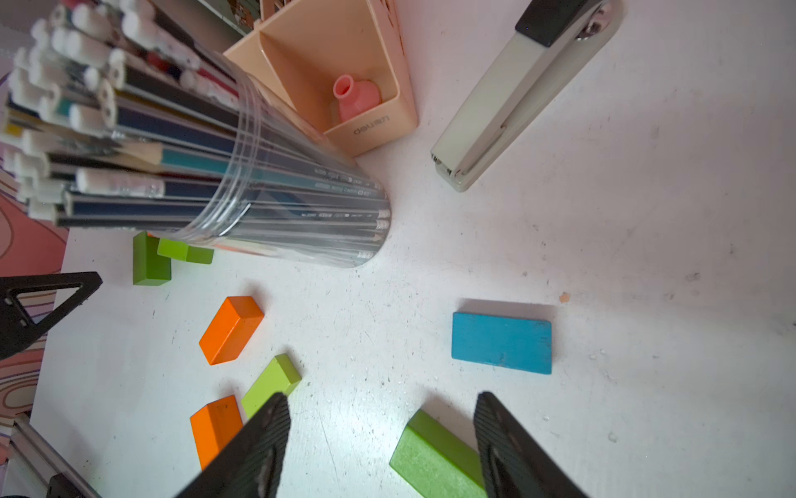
depth of the blue block at pixel 510,343 (cm):
18
the orange block at pixel 239,317 aperture needed (cm):
4
d(the orange block at pixel 239,317, the stapler at pixel 565,30) (cm):
32
